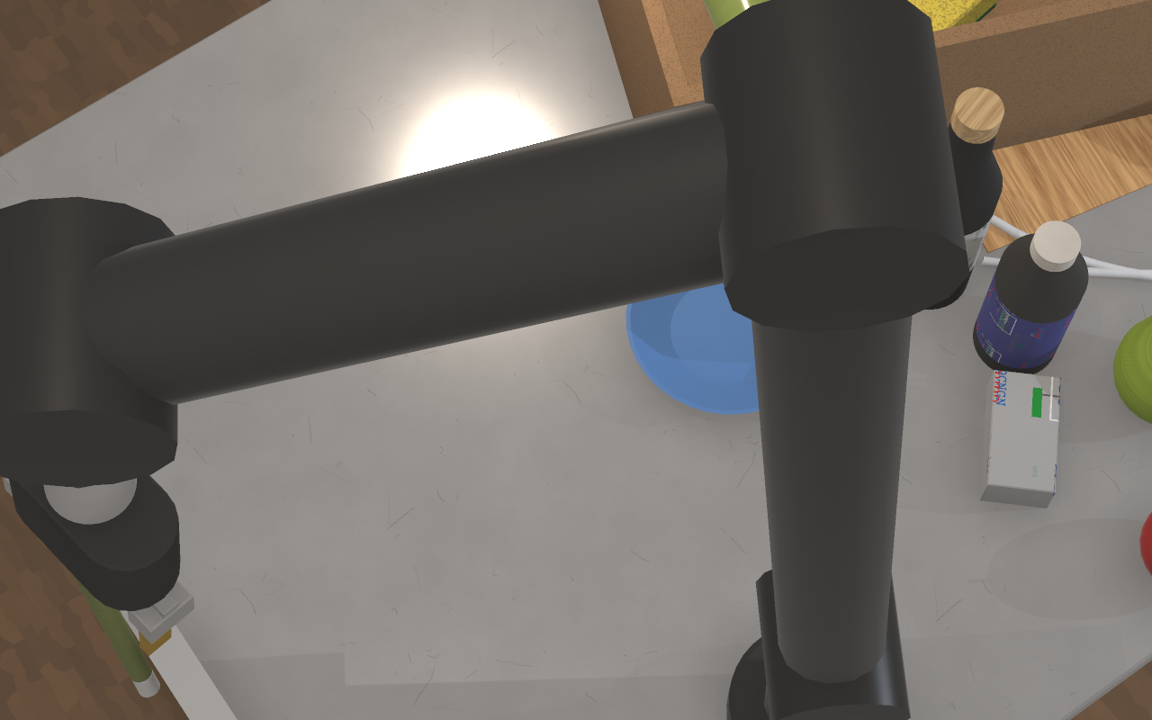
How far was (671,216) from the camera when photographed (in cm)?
75.1

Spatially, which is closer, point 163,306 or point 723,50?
point 723,50

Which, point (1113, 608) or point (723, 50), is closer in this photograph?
point (723, 50)

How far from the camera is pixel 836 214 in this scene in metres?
0.709

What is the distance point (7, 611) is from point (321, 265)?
5.799ft

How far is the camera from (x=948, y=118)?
156.1 centimetres

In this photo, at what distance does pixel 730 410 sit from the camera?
152.5cm

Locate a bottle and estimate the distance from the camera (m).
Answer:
(1031, 300), 1.457 m

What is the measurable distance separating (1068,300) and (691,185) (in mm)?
764

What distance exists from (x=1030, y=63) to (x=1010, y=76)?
0.68 inches

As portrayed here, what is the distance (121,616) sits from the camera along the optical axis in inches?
45.59

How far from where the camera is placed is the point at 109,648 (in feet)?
8.015

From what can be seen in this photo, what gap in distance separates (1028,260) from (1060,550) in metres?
0.204

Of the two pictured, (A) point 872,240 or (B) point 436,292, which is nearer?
(A) point 872,240

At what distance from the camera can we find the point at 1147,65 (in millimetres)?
1564

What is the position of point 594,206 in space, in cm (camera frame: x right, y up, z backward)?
(0.6, 5.2, -76.1)

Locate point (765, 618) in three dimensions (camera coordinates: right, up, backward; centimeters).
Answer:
(11.1, -15.1, -132.0)

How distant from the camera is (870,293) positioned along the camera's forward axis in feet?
2.473
